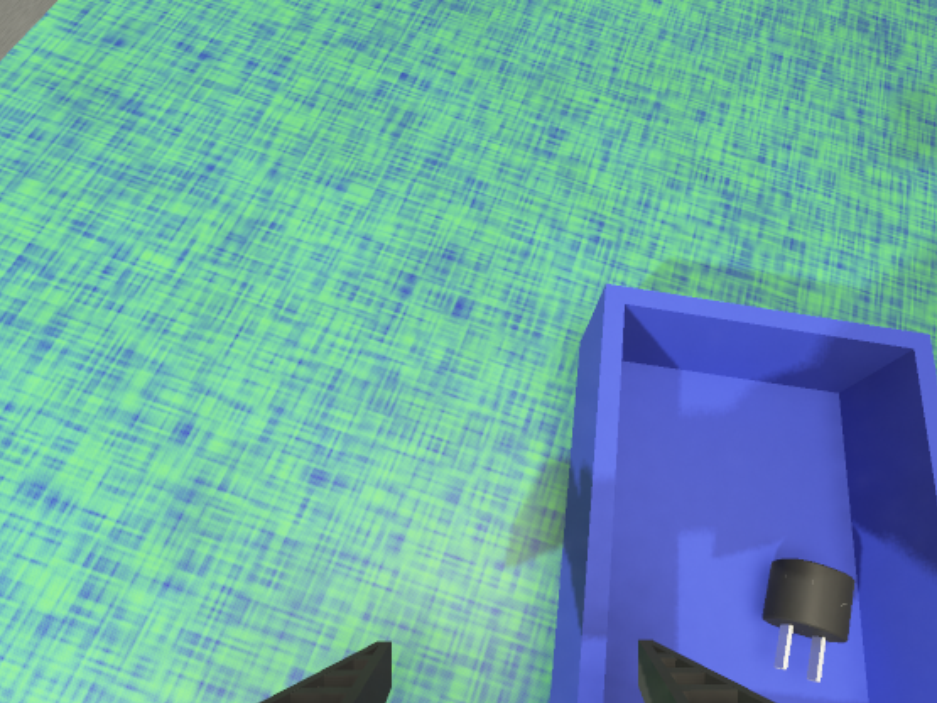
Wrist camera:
Prompt: Along the gripper's forward direction, how far do the fingertips have left to the plug?
Response: 38 mm along the approach axis.

Prompt: Is the arm lined up on the plug, give or take 50 mm? Yes or no?
Response: No

Prompt: would 55 mm of forward travel leave the gripper short of the spot at pixel x=612, y=266
Yes or no?
Response: Yes

Prompt: How far away from the viewer does the bin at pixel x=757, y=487 sit?
Response: 246 mm from the camera.

Prompt: how much to move the arm left or right and up or down so it lines up with the bin
Response: The move is 104 mm to the right and 38 mm up.

Prompt: How far in front of the end effector tip, along its axis, is the spot at pixel x=483, y=376?
Response: 91 mm ahead.

Prompt: In this wrist-cam shot, is the spot at pixel x=612, y=266 on the left or the right side of the fingers?
Response: Right for the spot at pixel x=612, y=266.

Prompt: Give the two-axis move, ignoring depth, that centers the gripper on the spot at pixel x=483, y=376.
Response: The move is 14 mm to the left and 86 mm up.

